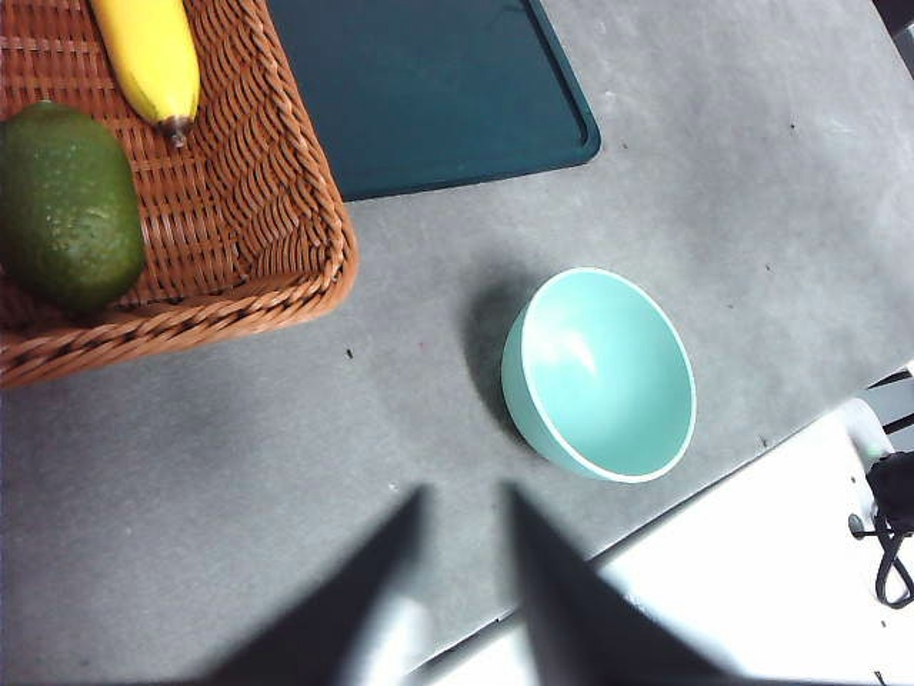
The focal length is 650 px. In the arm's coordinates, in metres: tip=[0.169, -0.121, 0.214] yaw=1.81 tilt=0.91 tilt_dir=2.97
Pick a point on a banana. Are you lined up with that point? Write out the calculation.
Banana: at (152, 56)
Spot straight below the gripper: (265, 589)
Offset right in the image ~ -0.087 m
Offset up in the image ~ 0.212 m
Image right, in the arm's axes = (cos(yaw), sin(yaw)) = (cos(1.81), sin(1.81)) = (-0.237, 0.972)
Image up, in the arm's axes = (-sin(yaw), cos(yaw)) = (-0.972, -0.237)
Move = offset right * image right + offset up * image up = -0.087 * (-0.237, 0.972) + 0.212 * (-0.972, -0.237) = (-0.185, -0.135) m
New position = tip + move = (0.169, -0.121) + (-0.185, -0.135) = (-0.016, -0.256) m
Distance to move = sqrt((-0.185)**2 + (-0.135)**2) = 0.229 m
Lined up (within 0.02 m)? 0.229 >= 0.02, so no
